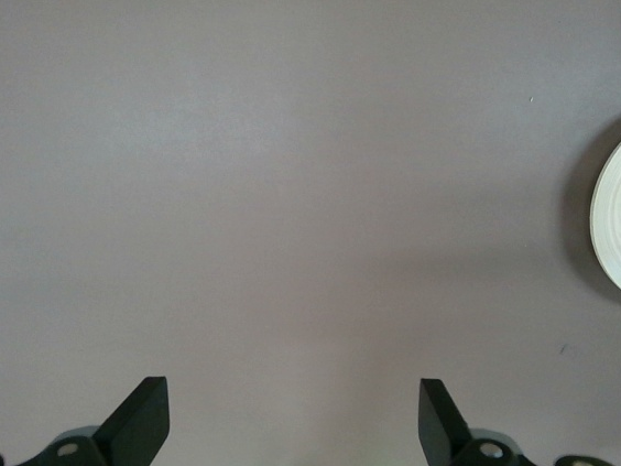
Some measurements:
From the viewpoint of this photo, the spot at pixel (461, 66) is 57.9 cm away.
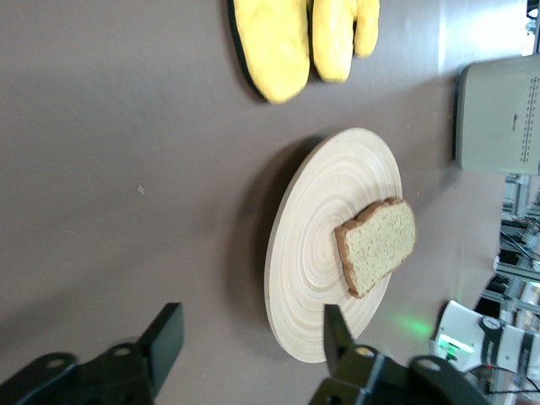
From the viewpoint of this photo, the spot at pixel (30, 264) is 21.4 cm away.
